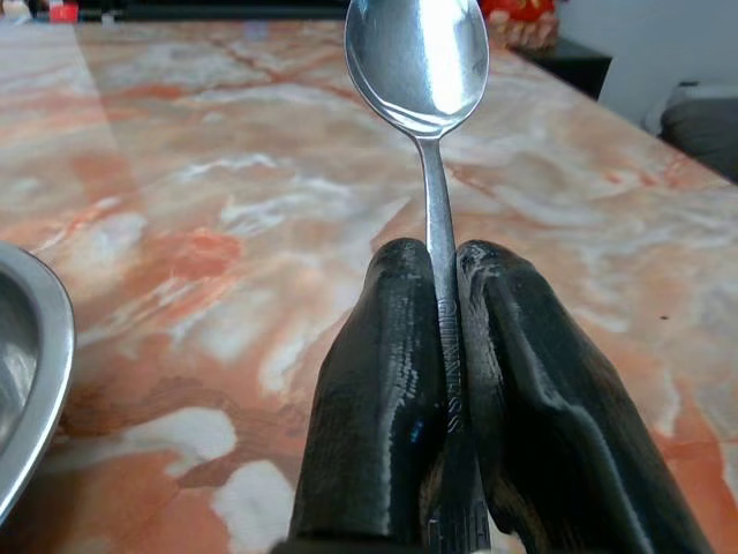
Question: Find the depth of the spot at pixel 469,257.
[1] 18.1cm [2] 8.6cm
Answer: 2

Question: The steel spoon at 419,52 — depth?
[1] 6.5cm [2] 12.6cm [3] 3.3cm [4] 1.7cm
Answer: 2

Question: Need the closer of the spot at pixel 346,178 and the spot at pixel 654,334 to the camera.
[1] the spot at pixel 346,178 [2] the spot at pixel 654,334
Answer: 2

